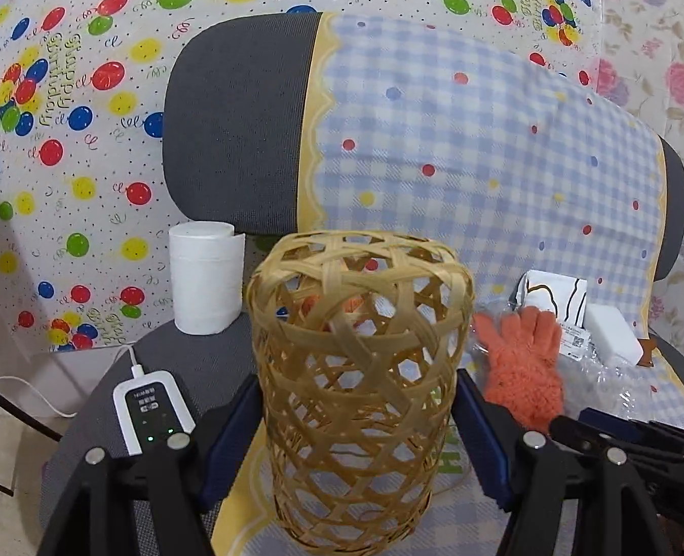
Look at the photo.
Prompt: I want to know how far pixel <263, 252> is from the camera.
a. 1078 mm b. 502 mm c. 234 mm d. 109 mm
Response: b

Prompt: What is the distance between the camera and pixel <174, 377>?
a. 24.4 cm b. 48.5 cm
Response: a

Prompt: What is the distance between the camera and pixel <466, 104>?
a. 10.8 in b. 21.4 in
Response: a

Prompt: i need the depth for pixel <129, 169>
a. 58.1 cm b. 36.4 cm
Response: b

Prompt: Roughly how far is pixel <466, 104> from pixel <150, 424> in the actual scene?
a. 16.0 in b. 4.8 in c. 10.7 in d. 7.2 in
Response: a

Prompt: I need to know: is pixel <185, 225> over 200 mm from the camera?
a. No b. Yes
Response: b

